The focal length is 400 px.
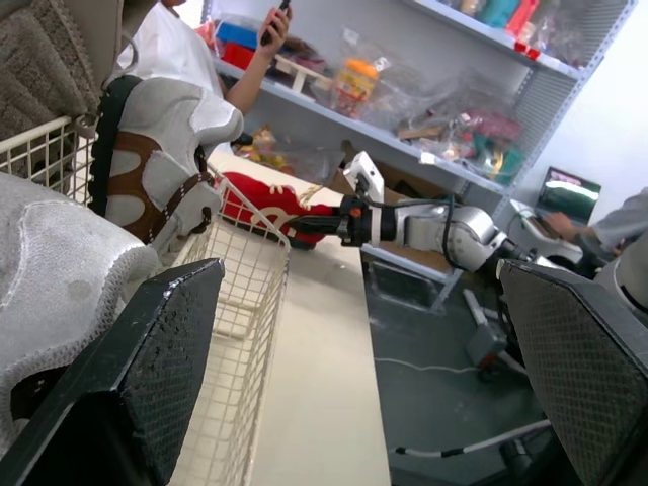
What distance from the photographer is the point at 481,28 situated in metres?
1.242

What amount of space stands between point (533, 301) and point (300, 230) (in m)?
0.446

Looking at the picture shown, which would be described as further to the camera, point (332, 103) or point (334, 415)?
point (332, 103)

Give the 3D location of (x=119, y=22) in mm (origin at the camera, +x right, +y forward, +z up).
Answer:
(-99, 191, 107)

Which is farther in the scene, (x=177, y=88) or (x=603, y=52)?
(x=603, y=52)

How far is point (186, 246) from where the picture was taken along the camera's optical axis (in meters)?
0.227

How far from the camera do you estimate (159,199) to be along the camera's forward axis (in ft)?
0.659

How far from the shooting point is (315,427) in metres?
0.325

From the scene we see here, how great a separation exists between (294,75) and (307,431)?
1456mm

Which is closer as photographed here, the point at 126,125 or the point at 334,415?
the point at 126,125

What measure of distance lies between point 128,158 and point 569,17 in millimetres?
1603

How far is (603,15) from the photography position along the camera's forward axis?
4.182 ft

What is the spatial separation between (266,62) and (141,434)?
3.955ft

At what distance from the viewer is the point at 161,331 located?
0.221 ft

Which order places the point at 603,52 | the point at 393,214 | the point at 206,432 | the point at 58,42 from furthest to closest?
the point at 603,52
the point at 393,214
the point at 206,432
the point at 58,42

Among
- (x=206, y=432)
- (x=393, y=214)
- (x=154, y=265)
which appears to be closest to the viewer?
(x=154, y=265)

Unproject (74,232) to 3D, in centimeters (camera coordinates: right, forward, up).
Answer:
(-5.5, 8.7, 0.2)

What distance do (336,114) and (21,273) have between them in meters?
1.506

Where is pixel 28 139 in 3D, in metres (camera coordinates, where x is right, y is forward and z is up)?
(-0.128, 0.171, 0.045)

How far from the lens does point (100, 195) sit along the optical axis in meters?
0.208

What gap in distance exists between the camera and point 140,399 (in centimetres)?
6.0

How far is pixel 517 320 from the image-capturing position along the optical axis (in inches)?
3.77

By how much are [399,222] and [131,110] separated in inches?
14.52
